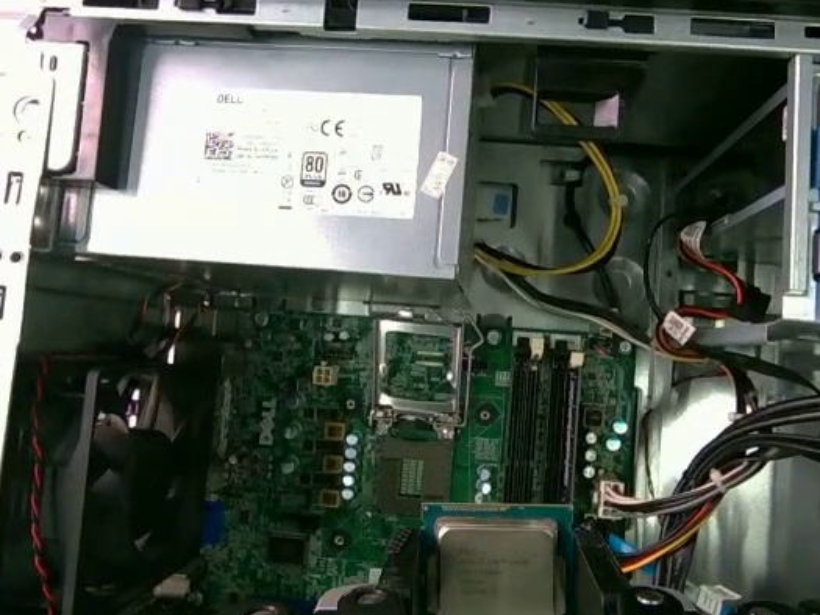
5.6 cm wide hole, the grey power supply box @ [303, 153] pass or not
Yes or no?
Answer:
No.
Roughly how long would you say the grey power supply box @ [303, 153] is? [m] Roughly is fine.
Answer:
I'd guess 0.12 m.
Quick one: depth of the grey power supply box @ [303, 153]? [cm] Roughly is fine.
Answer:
21 cm or so.
